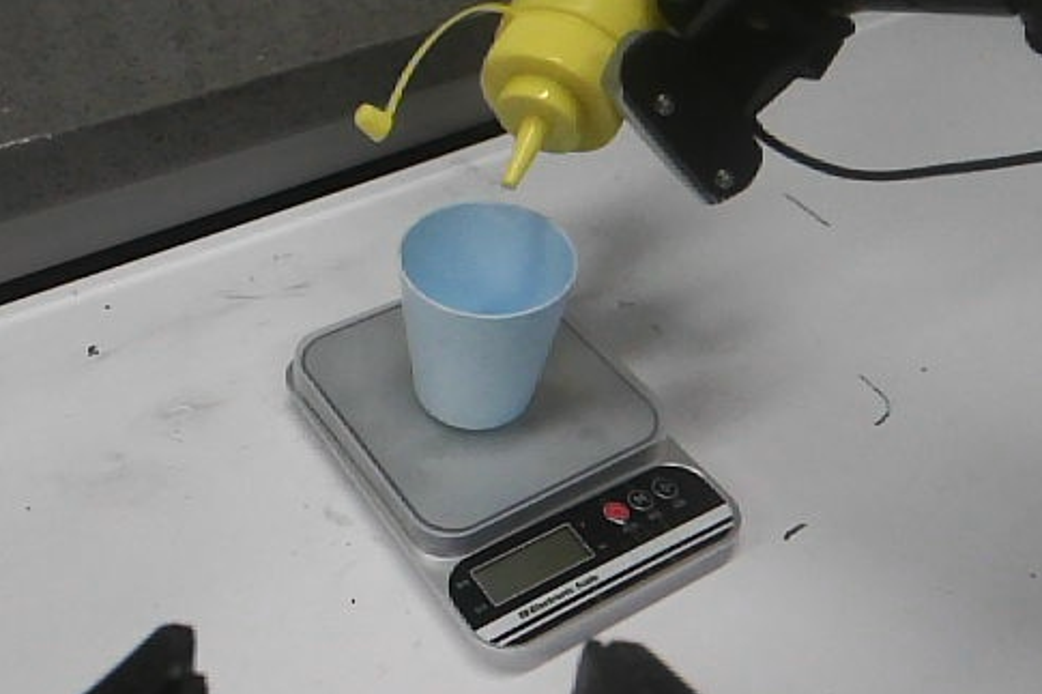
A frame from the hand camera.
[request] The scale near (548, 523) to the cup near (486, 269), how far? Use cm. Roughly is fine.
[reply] The scale near (548, 523) and the cup near (486, 269) sit about 12 centimetres from each other.
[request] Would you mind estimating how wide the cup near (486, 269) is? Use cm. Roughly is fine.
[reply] To grasp the cup near (486, 269), the gripper must open about 7 centimetres.
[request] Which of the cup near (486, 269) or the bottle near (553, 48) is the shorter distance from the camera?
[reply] Of the two, the cup near (486, 269) and the bottle near (553, 48), the one nearest the camera is the bottle.
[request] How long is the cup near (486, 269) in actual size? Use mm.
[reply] Along its longest axis, the cup near (486, 269) measures 101 millimetres.
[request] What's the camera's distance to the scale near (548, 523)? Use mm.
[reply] In camera coordinates, the scale near (548, 523) has a depth of 477 millimetres.
